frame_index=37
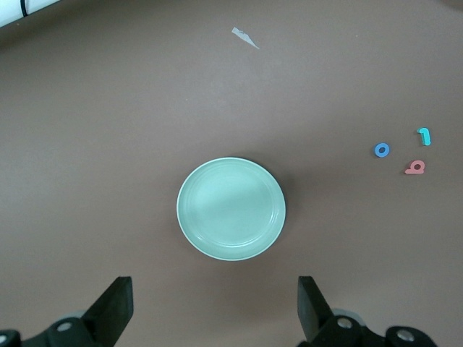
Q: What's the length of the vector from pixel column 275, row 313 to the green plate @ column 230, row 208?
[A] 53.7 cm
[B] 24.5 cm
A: [B] 24.5 cm
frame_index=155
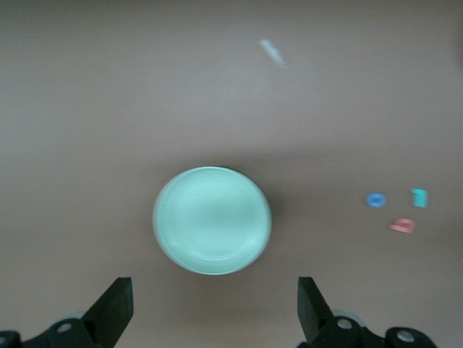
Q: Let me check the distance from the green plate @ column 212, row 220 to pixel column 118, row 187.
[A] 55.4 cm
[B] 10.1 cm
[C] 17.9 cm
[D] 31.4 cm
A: [C] 17.9 cm
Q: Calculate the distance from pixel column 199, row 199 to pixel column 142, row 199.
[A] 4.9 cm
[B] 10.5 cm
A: [B] 10.5 cm
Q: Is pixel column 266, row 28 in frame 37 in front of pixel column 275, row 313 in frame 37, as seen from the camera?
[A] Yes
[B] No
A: [A] Yes
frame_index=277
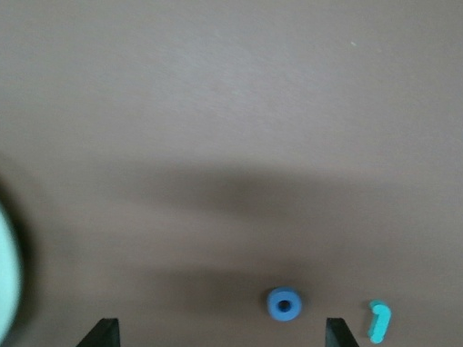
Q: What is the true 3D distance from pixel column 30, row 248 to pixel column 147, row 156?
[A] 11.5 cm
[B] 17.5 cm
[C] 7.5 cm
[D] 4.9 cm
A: [A] 11.5 cm
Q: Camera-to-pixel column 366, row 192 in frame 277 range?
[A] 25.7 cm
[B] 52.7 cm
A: [A] 25.7 cm
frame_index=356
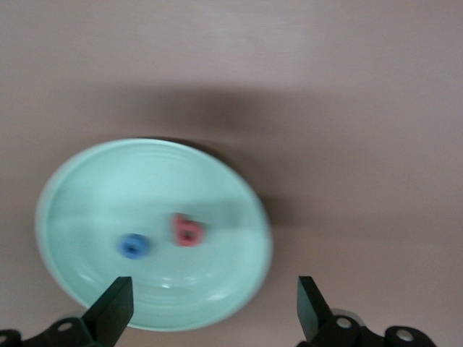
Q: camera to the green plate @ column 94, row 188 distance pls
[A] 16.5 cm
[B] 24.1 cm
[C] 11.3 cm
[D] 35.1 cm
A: [B] 24.1 cm
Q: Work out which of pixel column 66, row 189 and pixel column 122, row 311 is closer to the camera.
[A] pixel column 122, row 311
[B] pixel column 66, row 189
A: [A] pixel column 122, row 311
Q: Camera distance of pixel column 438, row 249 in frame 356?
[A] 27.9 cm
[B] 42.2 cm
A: [A] 27.9 cm
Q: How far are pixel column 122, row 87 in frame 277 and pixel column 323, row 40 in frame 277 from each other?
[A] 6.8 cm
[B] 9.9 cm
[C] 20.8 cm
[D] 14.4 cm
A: [D] 14.4 cm
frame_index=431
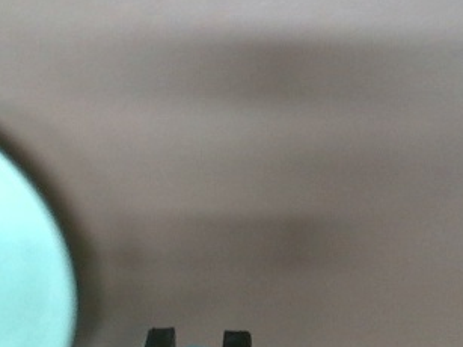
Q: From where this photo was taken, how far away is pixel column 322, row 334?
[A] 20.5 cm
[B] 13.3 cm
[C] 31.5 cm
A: [C] 31.5 cm
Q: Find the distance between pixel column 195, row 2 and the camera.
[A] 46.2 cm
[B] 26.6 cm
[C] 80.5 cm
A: [B] 26.6 cm
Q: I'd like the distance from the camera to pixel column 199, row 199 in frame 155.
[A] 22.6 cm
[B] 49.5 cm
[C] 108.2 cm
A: [B] 49.5 cm
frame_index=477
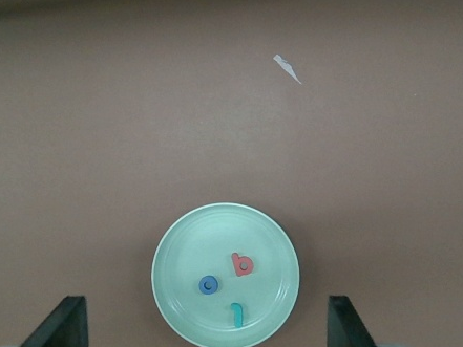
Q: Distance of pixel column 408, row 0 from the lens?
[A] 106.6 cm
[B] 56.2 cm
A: [B] 56.2 cm
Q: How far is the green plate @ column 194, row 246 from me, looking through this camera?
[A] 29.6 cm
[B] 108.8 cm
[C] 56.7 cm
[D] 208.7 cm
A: [C] 56.7 cm
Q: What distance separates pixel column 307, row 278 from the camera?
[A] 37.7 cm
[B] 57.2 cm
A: [B] 57.2 cm
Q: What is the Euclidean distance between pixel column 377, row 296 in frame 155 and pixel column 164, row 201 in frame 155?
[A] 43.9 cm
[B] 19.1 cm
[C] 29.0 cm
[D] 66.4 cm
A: [A] 43.9 cm
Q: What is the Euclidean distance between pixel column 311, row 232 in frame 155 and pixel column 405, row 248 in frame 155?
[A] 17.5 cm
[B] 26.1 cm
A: [A] 17.5 cm
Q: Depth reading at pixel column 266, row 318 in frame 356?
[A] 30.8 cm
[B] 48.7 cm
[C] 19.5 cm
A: [A] 30.8 cm
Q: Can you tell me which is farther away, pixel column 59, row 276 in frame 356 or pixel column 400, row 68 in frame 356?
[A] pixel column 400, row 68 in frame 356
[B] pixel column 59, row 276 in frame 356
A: [B] pixel column 59, row 276 in frame 356
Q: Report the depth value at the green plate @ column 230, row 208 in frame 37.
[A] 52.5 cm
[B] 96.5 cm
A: [A] 52.5 cm
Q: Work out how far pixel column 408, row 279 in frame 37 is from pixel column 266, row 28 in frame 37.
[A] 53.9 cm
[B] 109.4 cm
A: [A] 53.9 cm
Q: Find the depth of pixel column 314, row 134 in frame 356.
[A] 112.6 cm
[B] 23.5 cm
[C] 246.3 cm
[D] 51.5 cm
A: [B] 23.5 cm
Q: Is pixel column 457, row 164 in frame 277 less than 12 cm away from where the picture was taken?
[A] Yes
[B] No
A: [B] No
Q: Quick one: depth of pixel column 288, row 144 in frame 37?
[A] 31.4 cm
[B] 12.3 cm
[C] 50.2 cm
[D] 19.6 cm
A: [C] 50.2 cm
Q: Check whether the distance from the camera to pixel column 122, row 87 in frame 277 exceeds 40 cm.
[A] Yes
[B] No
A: [B] No
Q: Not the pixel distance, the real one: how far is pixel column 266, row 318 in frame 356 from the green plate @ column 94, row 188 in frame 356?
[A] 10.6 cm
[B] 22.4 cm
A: [B] 22.4 cm
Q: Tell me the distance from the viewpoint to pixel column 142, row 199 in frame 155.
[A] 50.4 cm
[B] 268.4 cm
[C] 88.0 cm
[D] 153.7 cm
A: [A] 50.4 cm
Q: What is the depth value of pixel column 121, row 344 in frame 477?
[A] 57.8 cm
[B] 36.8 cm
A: [A] 57.8 cm
